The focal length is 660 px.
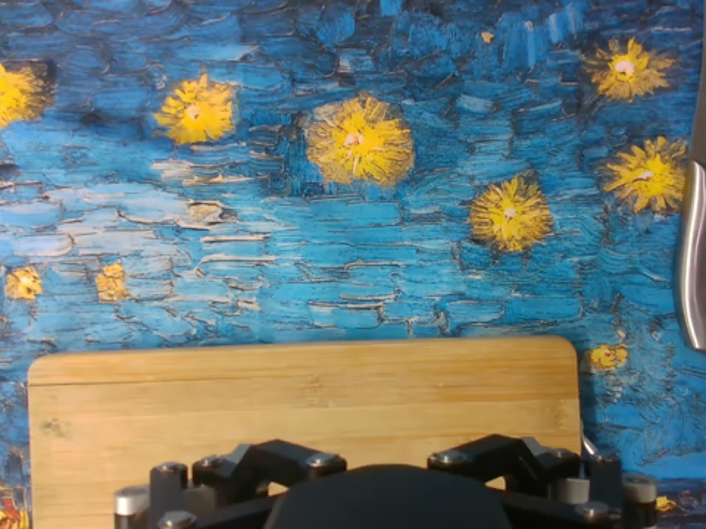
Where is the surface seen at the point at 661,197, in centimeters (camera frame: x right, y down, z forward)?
(19.8, -4.3, 41.5)

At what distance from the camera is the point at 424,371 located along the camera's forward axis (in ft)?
1.343

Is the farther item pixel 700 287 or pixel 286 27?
pixel 286 27

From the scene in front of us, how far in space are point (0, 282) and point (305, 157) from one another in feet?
0.678

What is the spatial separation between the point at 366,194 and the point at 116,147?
16.0cm

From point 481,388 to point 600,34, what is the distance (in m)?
0.239

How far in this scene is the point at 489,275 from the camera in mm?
422

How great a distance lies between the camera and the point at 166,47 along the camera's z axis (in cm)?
43.1

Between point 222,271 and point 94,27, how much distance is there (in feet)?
0.570

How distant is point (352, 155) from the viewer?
0.426 m

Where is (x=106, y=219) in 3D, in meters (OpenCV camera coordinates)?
(-0.155, -0.028, 0.433)

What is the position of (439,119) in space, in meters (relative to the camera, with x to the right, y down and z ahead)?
(0.055, -0.093, 0.423)

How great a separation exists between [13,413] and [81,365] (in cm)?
6.1

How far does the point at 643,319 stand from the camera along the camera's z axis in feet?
1.365

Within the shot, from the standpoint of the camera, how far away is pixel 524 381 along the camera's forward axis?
406 mm

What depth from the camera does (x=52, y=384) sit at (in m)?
0.420

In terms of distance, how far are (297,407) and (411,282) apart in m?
0.105

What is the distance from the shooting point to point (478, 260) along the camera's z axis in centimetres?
42.2

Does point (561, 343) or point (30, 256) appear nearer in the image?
point (561, 343)

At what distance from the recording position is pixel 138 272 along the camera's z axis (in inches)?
17.05
